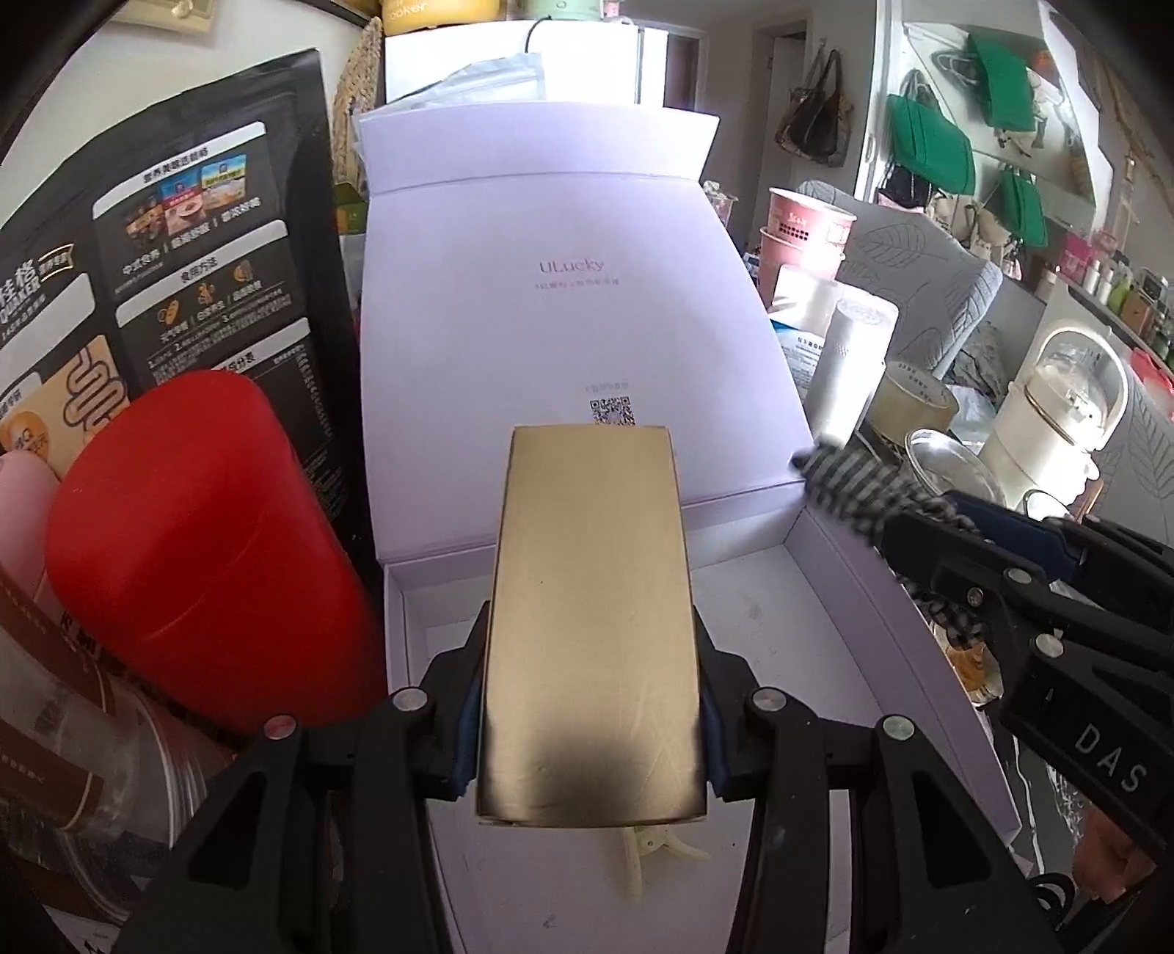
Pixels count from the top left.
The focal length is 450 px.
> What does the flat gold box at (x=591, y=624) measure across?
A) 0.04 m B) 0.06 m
A
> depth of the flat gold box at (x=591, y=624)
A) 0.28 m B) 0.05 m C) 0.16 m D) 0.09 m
D
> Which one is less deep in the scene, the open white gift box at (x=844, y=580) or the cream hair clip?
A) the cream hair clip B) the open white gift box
A
